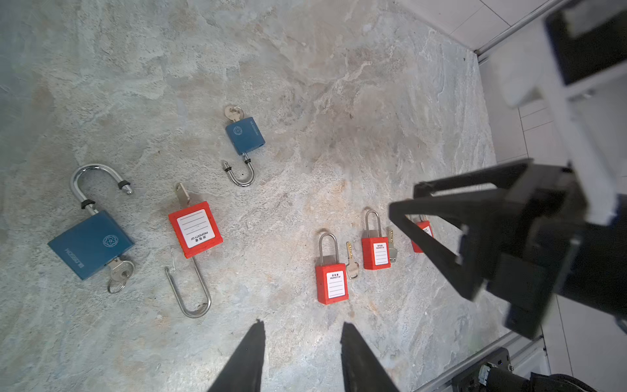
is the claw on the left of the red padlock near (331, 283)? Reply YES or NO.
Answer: YES
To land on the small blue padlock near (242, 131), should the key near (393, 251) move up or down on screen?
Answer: Up
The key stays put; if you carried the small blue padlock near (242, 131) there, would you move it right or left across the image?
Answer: Right
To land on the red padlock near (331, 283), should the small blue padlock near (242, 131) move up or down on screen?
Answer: Down
